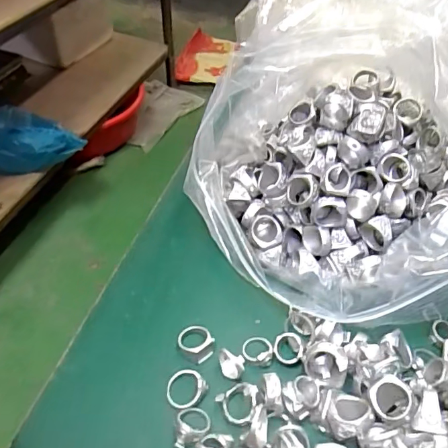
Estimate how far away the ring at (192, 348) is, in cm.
32.3
